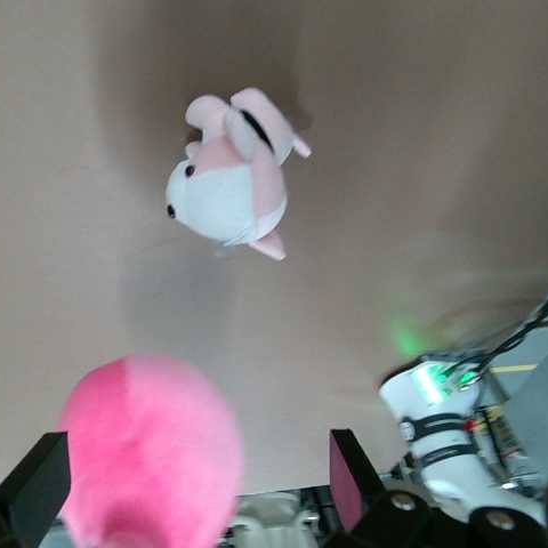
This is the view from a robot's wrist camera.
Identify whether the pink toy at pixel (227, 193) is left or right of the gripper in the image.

Right.

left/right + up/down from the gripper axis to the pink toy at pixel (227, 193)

Right by 1.2 centimeters and up by 10.5 centimeters.

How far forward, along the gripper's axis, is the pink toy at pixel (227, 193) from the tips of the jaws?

Roughly 23.9 centimeters.

